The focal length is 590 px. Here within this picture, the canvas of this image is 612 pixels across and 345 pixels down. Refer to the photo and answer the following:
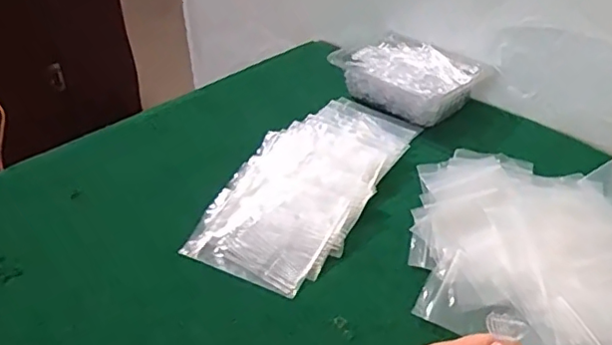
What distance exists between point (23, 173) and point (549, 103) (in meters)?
0.60

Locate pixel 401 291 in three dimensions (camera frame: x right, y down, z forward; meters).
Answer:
(0.081, 0.101, 0.498)

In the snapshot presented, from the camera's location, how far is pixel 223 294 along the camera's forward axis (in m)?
0.51

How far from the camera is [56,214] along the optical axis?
58.8 centimetres

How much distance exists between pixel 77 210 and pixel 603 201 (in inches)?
20.05

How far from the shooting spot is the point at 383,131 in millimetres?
671

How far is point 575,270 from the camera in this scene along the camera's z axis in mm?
494

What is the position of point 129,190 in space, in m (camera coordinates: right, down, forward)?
(-0.187, 0.019, 0.619)

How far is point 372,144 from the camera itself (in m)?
0.64

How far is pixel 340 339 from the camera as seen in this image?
1.509 ft

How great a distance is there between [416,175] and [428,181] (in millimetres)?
26

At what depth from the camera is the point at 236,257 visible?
52.7 cm

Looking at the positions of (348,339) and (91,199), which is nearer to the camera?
(348,339)

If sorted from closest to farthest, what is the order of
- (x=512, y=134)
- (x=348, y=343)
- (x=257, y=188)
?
(x=348, y=343) < (x=257, y=188) < (x=512, y=134)

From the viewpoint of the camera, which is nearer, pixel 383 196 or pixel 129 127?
pixel 383 196

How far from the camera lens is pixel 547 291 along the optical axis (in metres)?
0.48

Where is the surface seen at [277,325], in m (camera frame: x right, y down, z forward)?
(-0.023, 0.123, 0.472)

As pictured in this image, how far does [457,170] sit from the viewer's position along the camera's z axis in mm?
584

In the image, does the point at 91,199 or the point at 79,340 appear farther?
the point at 91,199

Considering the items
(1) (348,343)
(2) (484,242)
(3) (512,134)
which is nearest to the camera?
(1) (348,343)

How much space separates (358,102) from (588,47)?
10.59 inches

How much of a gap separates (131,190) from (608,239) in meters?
0.46

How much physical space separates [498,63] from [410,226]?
0.28 m
